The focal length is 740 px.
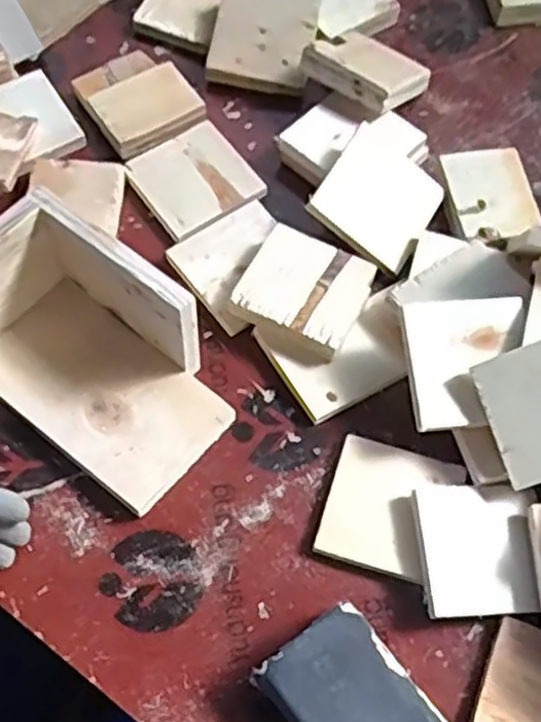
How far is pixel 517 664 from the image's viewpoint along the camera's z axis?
1.539 feet

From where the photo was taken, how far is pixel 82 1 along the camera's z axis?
2.458ft

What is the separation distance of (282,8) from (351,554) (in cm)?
48.5

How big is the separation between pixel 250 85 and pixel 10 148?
215mm

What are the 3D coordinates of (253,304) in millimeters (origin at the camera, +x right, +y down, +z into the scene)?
(-13, -39, 564)

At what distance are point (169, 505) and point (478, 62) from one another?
0.507 m

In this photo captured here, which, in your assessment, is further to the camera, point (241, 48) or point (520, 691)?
point (241, 48)

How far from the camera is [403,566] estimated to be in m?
0.495

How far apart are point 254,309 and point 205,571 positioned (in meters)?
0.197

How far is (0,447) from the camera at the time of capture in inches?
20.65

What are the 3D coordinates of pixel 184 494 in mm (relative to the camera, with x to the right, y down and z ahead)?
(-61, 95, 517)

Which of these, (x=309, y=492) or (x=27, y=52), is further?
(x=27, y=52)

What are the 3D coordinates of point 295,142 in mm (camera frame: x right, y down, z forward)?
(20, -178, 653)

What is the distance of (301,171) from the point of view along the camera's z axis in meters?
0.649

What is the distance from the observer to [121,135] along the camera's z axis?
0.652 metres

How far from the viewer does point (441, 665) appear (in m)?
0.473

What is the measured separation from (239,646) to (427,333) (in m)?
0.252

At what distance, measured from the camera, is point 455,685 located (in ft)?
1.534

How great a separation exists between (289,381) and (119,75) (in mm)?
319

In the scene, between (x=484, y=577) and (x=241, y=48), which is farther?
(x=241, y=48)

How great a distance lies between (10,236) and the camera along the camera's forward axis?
0.510m

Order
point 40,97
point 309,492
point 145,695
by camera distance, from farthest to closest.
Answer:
point 40,97 > point 309,492 > point 145,695

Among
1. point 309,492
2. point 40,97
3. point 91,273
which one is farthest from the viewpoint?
point 40,97
